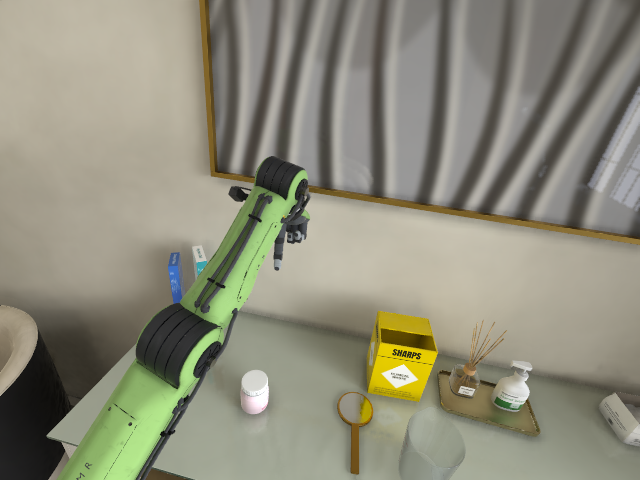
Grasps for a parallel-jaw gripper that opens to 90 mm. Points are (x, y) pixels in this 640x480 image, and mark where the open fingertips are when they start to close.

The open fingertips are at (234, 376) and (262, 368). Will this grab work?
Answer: No

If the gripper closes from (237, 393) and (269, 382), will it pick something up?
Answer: Yes

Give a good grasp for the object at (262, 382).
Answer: [[237, 390], [272, 387]]

